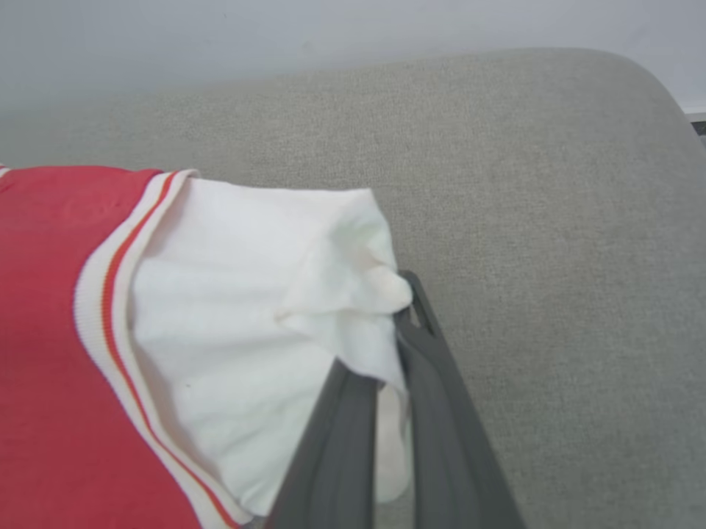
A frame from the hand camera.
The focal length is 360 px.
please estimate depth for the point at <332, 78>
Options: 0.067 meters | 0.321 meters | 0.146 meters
0.321 meters
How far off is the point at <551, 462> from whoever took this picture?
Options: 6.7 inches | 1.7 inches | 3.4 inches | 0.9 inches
6.7 inches
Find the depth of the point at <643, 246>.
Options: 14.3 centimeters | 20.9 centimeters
20.9 centimeters
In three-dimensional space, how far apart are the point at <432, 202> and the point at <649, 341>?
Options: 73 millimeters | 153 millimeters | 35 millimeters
153 millimeters
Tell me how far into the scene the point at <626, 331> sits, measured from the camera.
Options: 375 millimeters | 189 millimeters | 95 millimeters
189 millimeters
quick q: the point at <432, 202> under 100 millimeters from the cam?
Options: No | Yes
No
